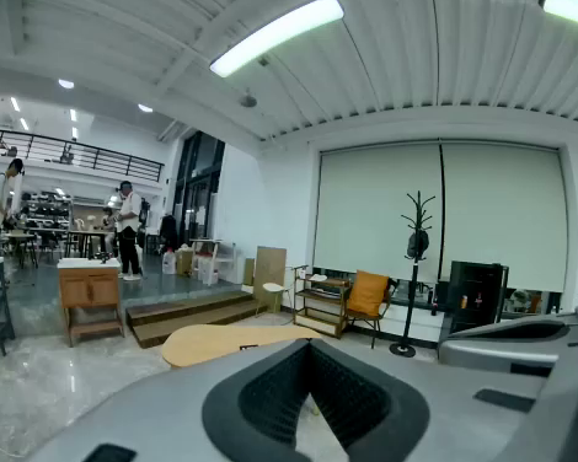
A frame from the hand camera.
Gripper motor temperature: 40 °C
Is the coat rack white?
No, the coat rack is black.
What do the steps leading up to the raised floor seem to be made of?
Wood
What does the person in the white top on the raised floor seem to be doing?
Standing
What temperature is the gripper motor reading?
The gripper motor is reading 40 °C.
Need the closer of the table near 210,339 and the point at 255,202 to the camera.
table near 210,339
